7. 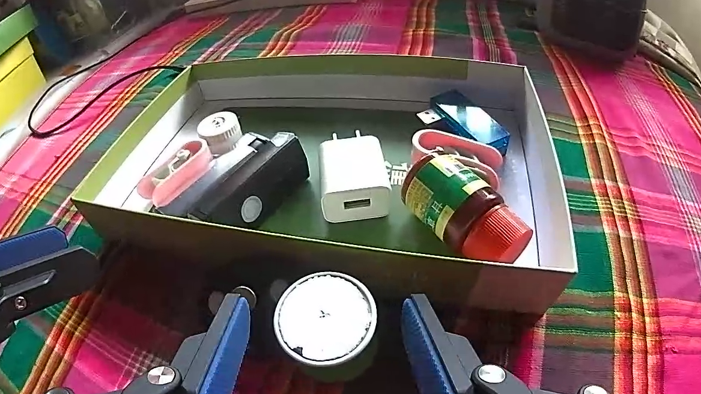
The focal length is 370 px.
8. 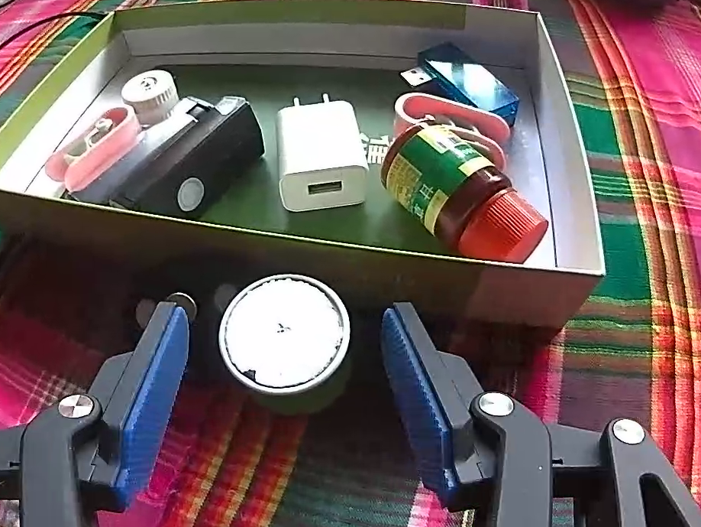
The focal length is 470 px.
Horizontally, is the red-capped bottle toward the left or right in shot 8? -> right
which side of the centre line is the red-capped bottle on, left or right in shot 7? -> right
